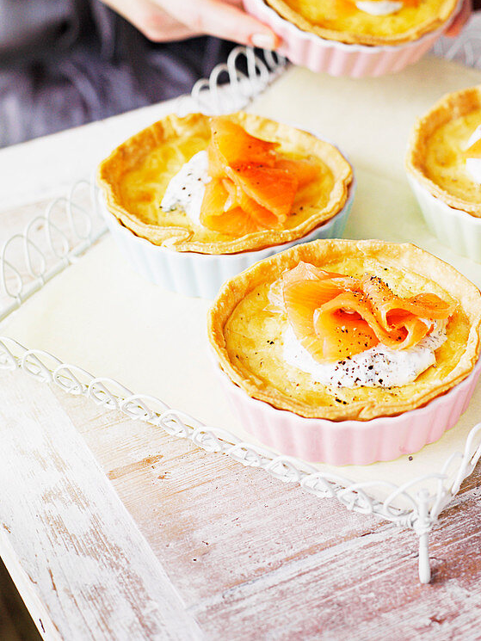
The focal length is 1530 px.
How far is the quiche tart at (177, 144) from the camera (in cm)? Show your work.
Edge pixels: (97, 182), (351, 182)
Actual span: about 12.2 cm
Apparent span = 351 - 97 = 254 px
Depth = focal length * actual span / apparent span = 1530 * 12.2 / 254 = 73.5 cm
